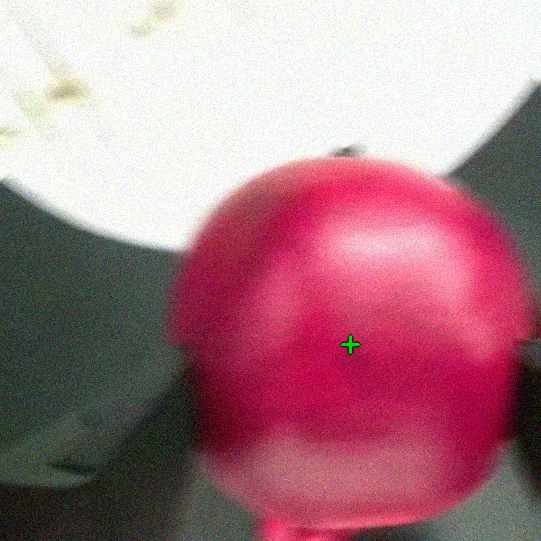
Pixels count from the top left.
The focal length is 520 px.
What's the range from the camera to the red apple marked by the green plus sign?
Approximately 8.2 centimetres
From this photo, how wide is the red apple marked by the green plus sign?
Approximately 6.3 centimetres
